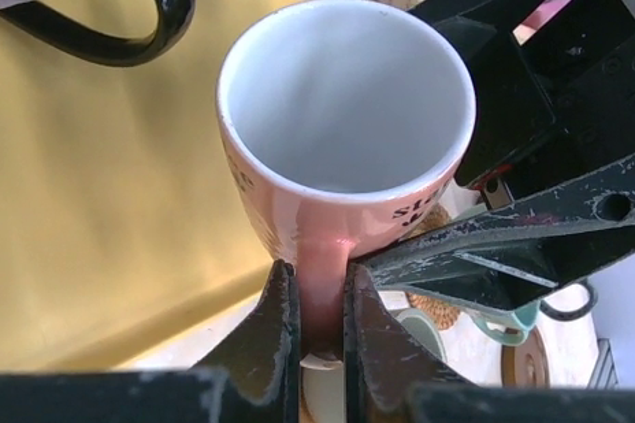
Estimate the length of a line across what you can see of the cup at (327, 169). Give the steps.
Actual size ≈ 6.0 cm
Edge pixels: (218, 103), (415, 224)
Apparent size = sqrt((415 - 218)^2 + (224 - 103)^2) = 231 px
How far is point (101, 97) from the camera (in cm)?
20.3
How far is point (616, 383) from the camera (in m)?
0.870
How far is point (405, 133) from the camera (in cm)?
16.5
